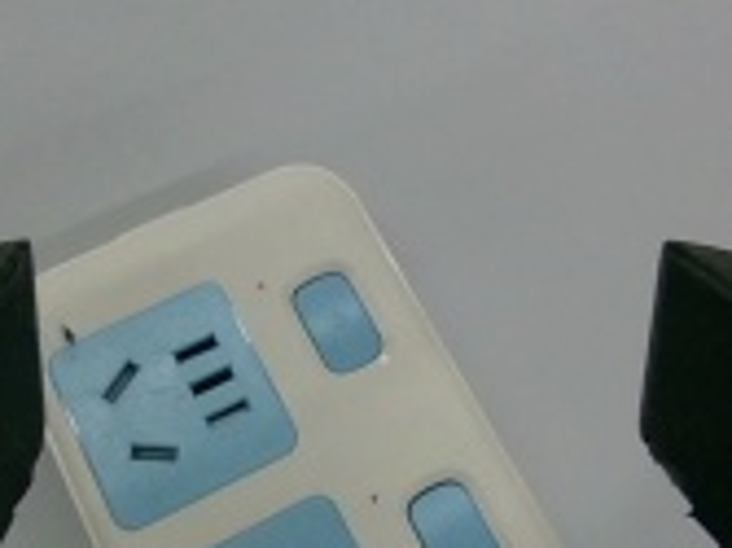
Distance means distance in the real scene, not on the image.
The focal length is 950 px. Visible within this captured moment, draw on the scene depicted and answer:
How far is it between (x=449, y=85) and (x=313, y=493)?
0.354 ft

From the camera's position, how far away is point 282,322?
0.564 ft

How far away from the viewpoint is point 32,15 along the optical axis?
217 mm

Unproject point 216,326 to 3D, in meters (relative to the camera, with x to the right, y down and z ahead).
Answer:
(-0.027, 0.009, 0.170)

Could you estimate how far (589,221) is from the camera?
22.1cm

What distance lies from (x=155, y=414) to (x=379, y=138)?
0.089m

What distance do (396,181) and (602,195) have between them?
0.048 meters

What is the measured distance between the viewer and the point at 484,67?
0.230 metres

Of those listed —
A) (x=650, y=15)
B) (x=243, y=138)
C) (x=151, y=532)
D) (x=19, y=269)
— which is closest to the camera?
(x=19, y=269)

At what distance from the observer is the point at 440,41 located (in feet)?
0.758

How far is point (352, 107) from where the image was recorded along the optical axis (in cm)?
22.2

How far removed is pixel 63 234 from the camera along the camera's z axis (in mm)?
201

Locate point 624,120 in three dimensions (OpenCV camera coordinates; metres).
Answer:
(0.061, -0.037, 0.232)

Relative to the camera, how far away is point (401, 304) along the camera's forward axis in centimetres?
17.7

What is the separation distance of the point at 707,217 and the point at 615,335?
3.8 centimetres

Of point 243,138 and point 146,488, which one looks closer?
point 146,488

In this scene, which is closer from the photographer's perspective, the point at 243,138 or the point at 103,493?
the point at 103,493

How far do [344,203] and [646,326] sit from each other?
0.077 meters

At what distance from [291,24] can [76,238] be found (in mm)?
73

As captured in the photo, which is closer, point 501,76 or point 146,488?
point 146,488

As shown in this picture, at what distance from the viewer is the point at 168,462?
0.527 feet

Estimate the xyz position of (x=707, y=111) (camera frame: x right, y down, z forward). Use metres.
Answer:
(0.081, -0.039, 0.236)

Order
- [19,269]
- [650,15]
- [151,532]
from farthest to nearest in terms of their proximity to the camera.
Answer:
[650,15] → [151,532] → [19,269]
